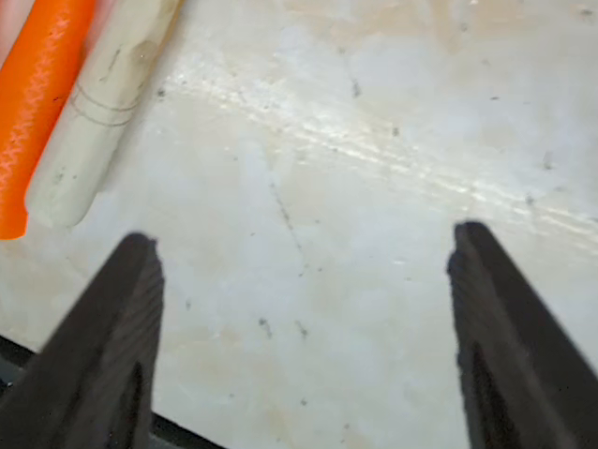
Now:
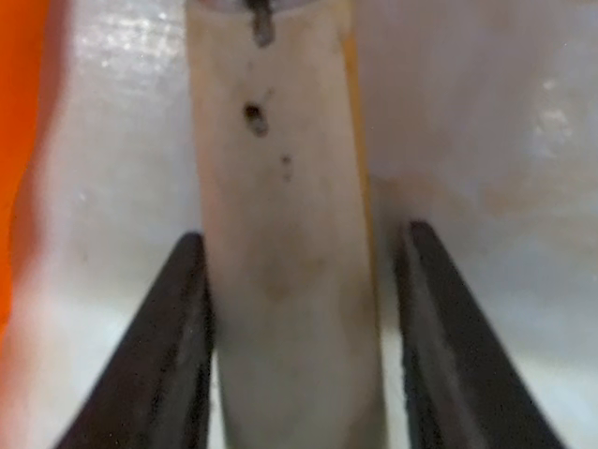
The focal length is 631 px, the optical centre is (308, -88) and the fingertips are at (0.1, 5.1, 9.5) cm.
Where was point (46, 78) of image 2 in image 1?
out of view
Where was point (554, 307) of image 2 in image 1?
[307, 60]
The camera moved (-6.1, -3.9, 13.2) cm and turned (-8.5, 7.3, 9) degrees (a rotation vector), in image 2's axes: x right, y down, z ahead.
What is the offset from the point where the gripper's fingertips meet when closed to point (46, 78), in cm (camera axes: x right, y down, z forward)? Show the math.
In image 1: out of view, so can't triangulate
Depth ≈ 9.5 cm
Right of the camera ≈ -4.0 cm
Down from the camera ≈ 2.3 cm
Offset = (right, down, depth) − fingertips = (-4.0, 2.3, 9.5) − (0.1, 5.1, 9.5) = (-4.1, -2.8, 0.0) cm
If I closed now, would that point be between the fingertips? no
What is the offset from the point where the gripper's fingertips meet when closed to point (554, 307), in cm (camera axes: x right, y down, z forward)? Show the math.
In image 1: (307, 60)
Lens distortion: small
Without the rotation = (307, 60) rotated by (8.5, -7.3, -9) degrees = (243, -31)
Disparity in y = -31 − 307 = -338 px
Pixels from centre = -31 − (-88) = 57 px
Depth = (focal length × move down − pixels from centre × move ahead) / disparity = (631 × (-3.9) − 57 × 13.2) / (-338) = (-2460.9 − 752.4) / (-338) = -3213.3 / (-338) = 9.5 cm
Right of the camera ≈ 3.7 cm
Down from the camera ≈ 5.6 cm
Offset = (right, down, depth) − fingertips = (3.7, 5.6, 9.5) − (0.1, 5.1, 9.5) = (3.6, 0.5, 0.0) cm
If I closed now, would that point be between the fingertips? maybe
